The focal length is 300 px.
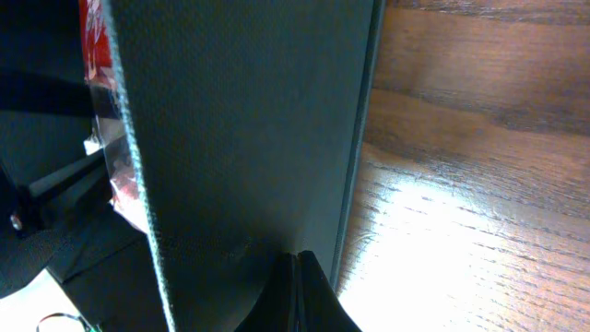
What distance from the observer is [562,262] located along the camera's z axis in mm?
85

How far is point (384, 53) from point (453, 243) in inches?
2.66

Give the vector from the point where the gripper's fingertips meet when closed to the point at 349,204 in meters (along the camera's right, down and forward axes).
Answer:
(0.024, -0.019, 0.027)

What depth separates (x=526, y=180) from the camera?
83 mm

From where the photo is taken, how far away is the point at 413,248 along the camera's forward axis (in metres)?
0.11

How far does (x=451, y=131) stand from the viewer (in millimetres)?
91

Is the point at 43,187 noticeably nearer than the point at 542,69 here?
No

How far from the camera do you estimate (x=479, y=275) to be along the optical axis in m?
0.10

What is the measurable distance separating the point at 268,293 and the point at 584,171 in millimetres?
85

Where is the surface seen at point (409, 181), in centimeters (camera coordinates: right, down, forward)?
(4.1, 0.6, 10.4)

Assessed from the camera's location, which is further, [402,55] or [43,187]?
[43,187]

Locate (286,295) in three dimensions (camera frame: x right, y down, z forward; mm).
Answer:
(-1, 30, 68)

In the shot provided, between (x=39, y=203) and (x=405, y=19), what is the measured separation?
139 mm

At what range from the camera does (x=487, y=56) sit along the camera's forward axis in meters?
0.08

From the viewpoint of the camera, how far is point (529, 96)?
7.7 cm

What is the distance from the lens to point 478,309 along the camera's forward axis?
0.10 meters

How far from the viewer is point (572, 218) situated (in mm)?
80

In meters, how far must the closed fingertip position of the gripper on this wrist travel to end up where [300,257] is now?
0.01

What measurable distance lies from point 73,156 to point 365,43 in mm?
215

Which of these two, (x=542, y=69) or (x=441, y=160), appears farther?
(x=441, y=160)

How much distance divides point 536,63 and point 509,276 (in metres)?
0.07

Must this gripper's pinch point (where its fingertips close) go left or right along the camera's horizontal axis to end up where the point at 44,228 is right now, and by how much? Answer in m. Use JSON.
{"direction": "left", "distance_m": 0.074}

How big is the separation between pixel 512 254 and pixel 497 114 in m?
0.04

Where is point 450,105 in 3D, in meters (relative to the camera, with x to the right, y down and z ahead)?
(0.047, -0.017, 0.088)

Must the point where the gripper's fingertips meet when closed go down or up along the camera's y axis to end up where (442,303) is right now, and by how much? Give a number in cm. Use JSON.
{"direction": "down", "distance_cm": 1.8}
